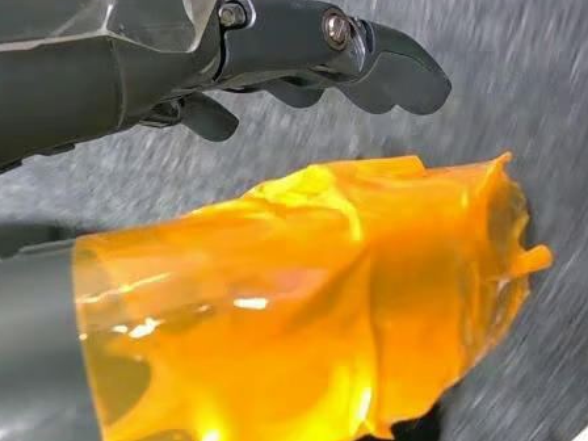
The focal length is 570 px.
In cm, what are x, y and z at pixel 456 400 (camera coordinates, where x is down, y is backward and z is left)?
(22.1, -68.0, -19.8)

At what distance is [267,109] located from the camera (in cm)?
74.8

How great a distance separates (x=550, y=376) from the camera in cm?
61.4

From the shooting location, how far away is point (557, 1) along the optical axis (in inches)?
21.81

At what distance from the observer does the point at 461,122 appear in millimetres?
623

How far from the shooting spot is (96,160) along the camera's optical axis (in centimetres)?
92.7

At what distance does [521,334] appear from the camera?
62.2 cm

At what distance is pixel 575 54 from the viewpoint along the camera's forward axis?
1.812 feet

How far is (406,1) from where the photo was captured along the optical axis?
25.00 inches

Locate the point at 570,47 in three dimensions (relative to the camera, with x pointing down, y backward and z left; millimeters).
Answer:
(-168, -554, -270)

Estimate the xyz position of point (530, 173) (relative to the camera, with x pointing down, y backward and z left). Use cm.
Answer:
(-4.8, -59.1, -24.8)

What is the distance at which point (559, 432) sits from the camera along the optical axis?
62.0cm
